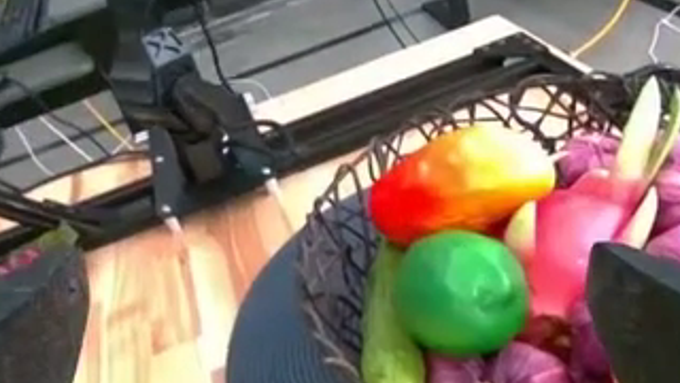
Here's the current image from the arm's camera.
Point x=568, y=43 vs the cucumber seen at x=387, y=332: how much deeper into the scene is the first in cm? Use a full sentence.
Point x=568, y=43 is farther from the camera than the cucumber seen at x=387, y=332 by 214.8 cm.

How far does the green round fruit seen at x=462, y=292 lie from the point of view of this shot in cm? Use a full sentence.
Relative to the camera, the green round fruit seen at x=462, y=292 sits at a depth of 35.2 cm.

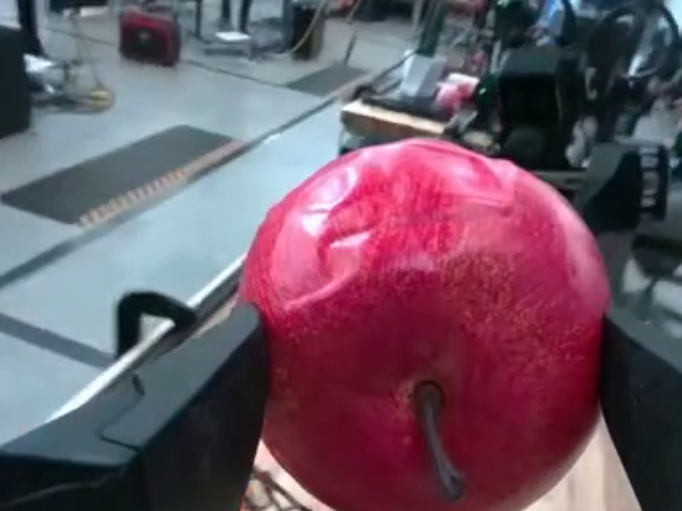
How far does point x=503, y=355 lie from the point of view of this shot in cm? Use a full sentence.
Relative to the camera, point x=503, y=355 sits at a depth of 9.5 cm.

